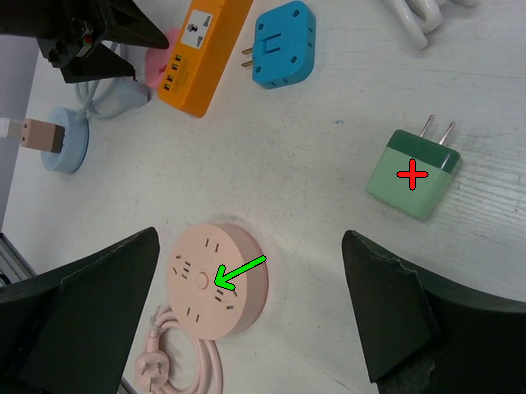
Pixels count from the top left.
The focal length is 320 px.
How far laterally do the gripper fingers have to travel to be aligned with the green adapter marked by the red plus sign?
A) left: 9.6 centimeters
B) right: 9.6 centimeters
B
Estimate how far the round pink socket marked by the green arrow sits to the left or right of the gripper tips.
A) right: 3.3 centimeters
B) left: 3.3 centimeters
B
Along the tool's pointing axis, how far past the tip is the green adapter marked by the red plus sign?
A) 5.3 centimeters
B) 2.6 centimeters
A
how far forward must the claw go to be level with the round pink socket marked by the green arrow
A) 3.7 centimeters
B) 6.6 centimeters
A
